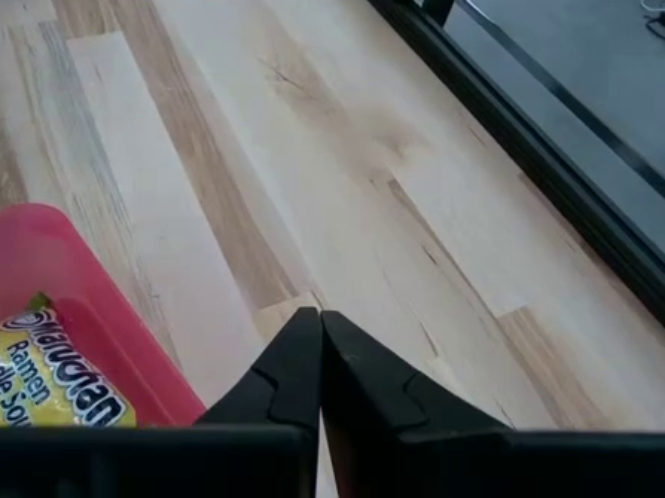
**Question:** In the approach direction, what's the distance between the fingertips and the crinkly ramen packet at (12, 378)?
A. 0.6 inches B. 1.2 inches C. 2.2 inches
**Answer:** C

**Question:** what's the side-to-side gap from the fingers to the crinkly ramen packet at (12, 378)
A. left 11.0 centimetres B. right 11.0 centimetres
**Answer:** A

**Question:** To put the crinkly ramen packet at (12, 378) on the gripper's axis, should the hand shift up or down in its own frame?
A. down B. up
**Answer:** A

